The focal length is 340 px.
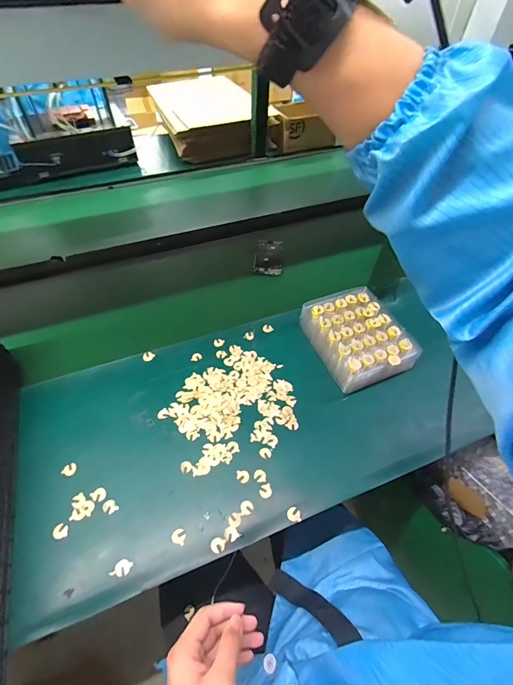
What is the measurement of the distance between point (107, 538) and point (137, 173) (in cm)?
110.0

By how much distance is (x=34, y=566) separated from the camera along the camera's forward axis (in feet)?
1.426

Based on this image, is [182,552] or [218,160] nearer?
[182,552]

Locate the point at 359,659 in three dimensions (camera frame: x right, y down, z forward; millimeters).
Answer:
(92, 285, 310)

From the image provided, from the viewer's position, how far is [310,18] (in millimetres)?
163

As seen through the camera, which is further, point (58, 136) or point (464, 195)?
point (58, 136)

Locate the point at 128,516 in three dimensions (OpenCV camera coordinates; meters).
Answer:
(-0.178, 0.241, 0.478)

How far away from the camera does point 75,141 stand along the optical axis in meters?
1.010

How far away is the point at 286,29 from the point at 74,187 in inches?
45.74

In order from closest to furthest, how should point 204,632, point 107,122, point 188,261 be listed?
point 204,632 → point 188,261 → point 107,122

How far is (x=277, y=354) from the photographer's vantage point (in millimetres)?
641

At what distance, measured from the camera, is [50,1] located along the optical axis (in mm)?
302

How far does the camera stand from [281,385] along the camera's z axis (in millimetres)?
603

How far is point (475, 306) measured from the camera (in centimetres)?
24.6

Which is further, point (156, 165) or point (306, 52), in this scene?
point (156, 165)

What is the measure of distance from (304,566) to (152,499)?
0.289 meters

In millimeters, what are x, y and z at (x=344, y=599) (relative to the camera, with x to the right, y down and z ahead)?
(124, 364, 486)

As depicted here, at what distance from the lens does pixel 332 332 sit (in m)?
0.605

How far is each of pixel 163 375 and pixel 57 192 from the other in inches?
34.21

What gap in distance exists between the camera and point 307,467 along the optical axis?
0.528m

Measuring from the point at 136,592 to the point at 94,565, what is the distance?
6.6cm

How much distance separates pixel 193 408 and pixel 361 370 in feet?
0.937

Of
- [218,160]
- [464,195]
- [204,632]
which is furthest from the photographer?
[218,160]
